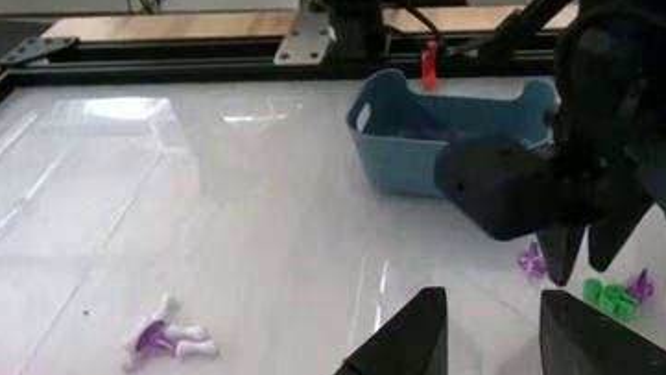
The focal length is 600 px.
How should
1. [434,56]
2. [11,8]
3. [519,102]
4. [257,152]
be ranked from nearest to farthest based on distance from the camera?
[519,102] → [257,152] → [434,56] → [11,8]

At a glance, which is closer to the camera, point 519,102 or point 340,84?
point 519,102

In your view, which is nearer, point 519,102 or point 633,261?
point 633,261

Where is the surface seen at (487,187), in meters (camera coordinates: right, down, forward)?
(0.069, 0.000, 0.261)

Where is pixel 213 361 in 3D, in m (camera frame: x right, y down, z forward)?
(-0.070, 0.104, 0.372)

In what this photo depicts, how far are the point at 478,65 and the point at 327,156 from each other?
190 millimetres

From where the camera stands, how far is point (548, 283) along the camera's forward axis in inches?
14.74

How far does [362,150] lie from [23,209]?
278 millimetres

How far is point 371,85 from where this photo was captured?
1.606 ft

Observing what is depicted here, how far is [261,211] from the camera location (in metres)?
0.48

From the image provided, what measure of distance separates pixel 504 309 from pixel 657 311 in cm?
9.6

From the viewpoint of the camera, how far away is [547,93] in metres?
0.45

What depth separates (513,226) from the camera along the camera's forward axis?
0.26 metres

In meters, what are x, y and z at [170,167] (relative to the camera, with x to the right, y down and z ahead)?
(-0.134, -0.017, 0.540)

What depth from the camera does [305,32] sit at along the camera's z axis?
2.202 feet

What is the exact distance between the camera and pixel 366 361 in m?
0.07

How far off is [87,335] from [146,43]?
0.41m

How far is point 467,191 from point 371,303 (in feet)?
0.46

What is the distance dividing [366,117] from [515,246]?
0.528 feet

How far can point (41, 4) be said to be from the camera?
3.24m

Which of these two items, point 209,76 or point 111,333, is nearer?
point 111,333

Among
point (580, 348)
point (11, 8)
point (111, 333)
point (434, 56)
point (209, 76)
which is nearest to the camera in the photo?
point (580, 348)

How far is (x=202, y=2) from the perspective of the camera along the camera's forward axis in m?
2.96
